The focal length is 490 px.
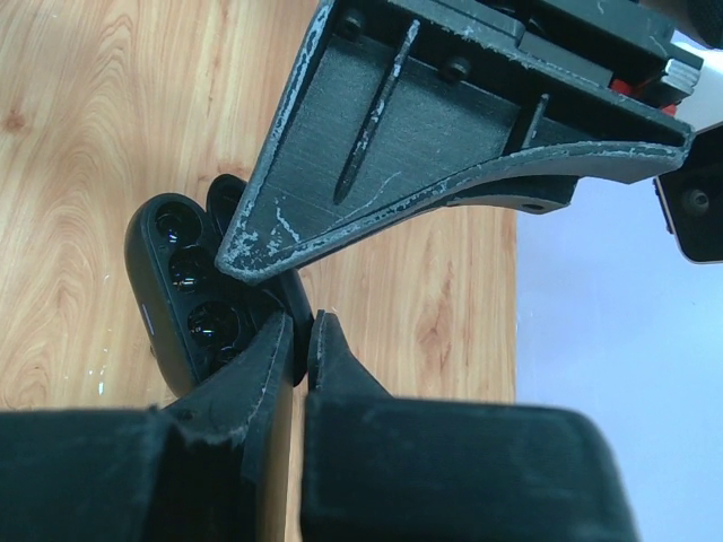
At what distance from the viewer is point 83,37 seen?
358 millimetres

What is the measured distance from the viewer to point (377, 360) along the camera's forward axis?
50.0 cm

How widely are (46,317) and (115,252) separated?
0.07 meters

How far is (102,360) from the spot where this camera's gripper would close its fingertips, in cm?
25.4

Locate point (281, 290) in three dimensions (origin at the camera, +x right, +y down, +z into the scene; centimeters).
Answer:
(-2.3, 0.6, 13.9)

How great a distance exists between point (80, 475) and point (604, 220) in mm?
652

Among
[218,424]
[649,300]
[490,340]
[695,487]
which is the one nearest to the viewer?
[218,424]

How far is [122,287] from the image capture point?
1.148 ft

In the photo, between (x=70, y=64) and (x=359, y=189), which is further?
(x=70, y=64)

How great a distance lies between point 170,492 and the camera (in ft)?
0.12

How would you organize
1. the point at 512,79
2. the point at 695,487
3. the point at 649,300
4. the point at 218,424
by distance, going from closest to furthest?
the point at 218,424, the point at 512,79, the point at 695,487, the point at 649,300

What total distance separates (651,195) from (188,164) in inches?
19.57

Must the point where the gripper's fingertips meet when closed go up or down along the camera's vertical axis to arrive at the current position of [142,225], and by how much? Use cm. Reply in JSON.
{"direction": "up", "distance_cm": 3.1}

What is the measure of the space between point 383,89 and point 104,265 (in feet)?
0.98

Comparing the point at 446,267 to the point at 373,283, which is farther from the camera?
the point at 446,267

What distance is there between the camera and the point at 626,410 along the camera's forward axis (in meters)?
0.54

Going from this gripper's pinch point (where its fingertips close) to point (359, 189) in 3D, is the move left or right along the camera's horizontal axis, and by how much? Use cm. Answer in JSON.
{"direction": "right", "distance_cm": 1.9}

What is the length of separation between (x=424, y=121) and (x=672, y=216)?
0.10 metres

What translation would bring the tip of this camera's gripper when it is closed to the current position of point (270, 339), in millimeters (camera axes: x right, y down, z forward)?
(-2, -1, -32)

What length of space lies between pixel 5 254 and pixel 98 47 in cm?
18.0

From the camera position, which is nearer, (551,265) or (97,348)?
(97,348)

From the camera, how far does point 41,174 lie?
325mm

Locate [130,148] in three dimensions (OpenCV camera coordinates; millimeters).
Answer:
(-184, -98, 369)

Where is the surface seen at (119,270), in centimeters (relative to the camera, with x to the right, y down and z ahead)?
(-18.3, 0.0, 35.0)

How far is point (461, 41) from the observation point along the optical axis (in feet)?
0.39

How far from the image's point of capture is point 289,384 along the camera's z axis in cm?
10.5

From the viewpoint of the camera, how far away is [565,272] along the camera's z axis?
62.6 cm
